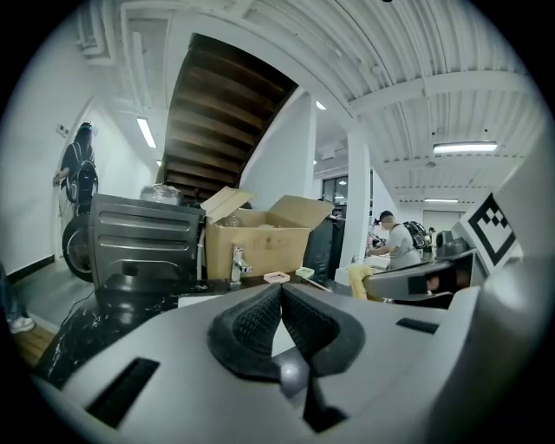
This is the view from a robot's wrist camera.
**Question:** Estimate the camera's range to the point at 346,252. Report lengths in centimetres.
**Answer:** Approx. 140.7 cm.

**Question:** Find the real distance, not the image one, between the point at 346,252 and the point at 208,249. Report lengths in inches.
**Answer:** Approx. 56.1 in.

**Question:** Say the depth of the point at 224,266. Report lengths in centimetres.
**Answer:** Approx. 53.1 cm.

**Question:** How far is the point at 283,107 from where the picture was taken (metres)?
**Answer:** Approx. 1.297 m.

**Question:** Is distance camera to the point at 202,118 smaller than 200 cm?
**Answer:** Yes.

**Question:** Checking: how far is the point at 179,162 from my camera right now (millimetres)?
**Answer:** Approx. 1682 mm.

